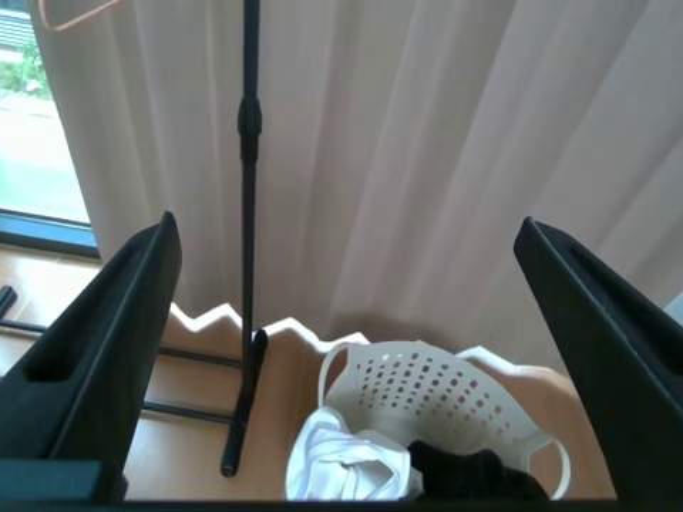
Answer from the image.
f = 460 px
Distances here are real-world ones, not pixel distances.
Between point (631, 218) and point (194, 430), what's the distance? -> 110.4 cm
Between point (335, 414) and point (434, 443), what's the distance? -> 50.5 cm
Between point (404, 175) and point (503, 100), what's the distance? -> 23.0 cm
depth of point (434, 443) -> 122.2 cm
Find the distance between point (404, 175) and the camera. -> 95.5 cm
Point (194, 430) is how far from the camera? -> 114.4 cm
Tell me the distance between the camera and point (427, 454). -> 117.9 cm
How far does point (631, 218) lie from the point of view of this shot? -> 97.5 cm
